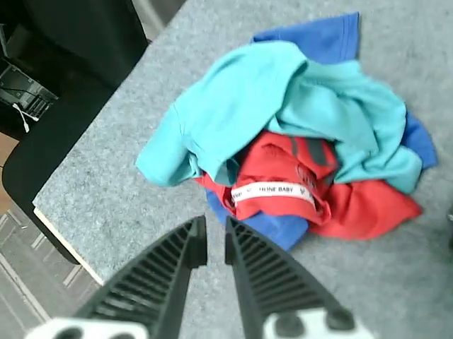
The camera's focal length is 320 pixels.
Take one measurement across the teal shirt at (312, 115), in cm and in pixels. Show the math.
Physical size: about 22.3 cm
Edge pixels: (167, 111), (405, 118)
Size in pixels = sqrt((405 - 167)^2 + (118 - 111)^2) = 238 px
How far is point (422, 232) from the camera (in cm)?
28.5
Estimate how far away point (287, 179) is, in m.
0.248
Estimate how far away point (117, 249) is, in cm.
37.3
